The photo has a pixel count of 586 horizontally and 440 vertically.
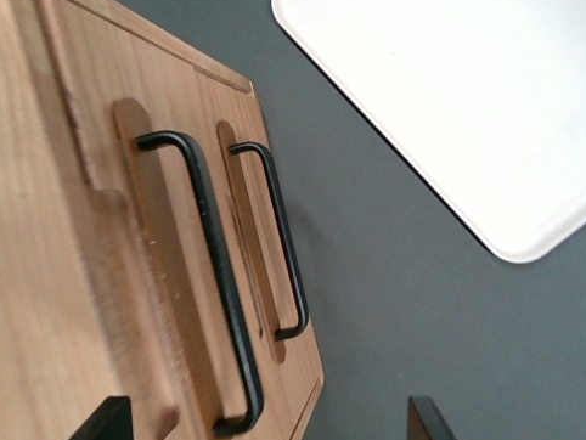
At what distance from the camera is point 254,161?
0.425 metres

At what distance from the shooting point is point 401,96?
474 millimetres

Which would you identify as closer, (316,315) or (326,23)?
(326,23)

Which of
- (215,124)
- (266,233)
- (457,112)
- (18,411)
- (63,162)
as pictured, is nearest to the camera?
(63,162)

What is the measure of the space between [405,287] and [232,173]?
0.776 feet

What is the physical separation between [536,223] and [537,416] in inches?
8.05

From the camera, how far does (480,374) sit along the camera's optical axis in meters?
0.486

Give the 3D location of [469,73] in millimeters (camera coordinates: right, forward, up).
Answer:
(170, 457, 141)

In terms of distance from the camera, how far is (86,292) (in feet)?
0.610

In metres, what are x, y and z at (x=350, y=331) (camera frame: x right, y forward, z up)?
(0.064, 0.513, -0.123)

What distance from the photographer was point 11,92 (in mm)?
185

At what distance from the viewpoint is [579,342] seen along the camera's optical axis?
0.460 metres

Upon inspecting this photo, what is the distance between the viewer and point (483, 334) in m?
0.481

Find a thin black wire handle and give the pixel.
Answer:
[225,278]

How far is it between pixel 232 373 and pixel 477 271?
30.0cm

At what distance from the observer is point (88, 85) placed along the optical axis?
21.0 cm

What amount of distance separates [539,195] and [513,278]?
0.087m

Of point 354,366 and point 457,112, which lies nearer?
point 457,112
